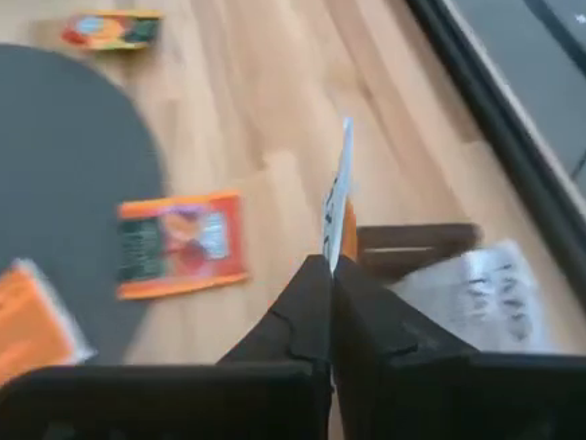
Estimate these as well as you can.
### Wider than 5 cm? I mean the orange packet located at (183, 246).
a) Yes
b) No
a

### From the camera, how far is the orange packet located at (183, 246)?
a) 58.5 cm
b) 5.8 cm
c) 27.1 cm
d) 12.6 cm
c

